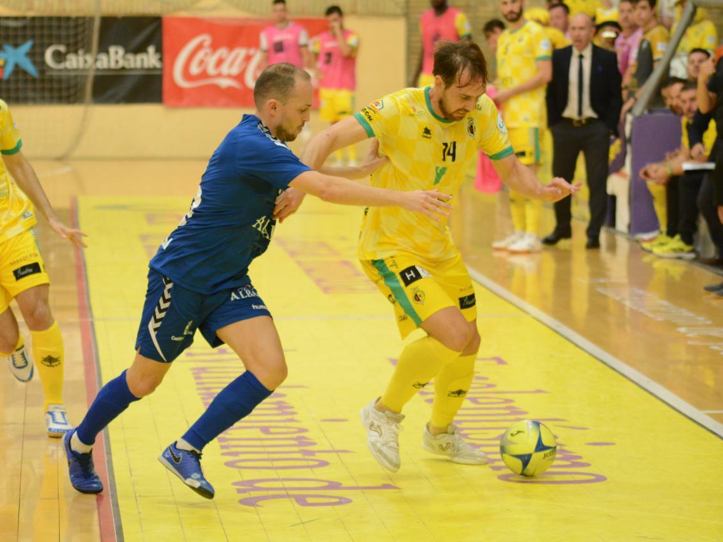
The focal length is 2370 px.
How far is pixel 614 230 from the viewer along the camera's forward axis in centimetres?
2741

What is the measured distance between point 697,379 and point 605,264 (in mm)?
8126

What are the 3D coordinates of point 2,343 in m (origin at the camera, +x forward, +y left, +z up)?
(12.51, 1.90, -0.38)

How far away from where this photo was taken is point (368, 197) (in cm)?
950

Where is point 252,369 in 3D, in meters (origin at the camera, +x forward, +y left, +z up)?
(10.16, 0.47, -0.42)

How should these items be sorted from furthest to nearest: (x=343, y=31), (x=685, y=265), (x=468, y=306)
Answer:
(x=343, y=31) > (x=685, y=265) > (x=468, y=306)

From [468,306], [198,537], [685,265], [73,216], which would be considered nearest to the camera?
[198,537]

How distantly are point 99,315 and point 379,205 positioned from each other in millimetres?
9321

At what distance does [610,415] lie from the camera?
13.7 m

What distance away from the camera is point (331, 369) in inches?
615

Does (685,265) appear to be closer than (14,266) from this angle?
No

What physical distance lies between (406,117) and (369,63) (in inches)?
1242

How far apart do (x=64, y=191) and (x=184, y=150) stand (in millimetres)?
9730

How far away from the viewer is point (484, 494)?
36.2 feet

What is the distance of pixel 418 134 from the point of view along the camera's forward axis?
11274 millimetres

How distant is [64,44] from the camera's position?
40.7 metres

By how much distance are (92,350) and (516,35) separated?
9504 mm

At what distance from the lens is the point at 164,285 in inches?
404

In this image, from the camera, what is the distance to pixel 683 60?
27898mm

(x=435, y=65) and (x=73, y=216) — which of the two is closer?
(x=435, y=65)

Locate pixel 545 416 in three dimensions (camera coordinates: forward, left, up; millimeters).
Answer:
(13604, -1058, -834)

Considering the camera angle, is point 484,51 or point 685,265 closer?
point 685,265

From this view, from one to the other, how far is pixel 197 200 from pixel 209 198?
190mm
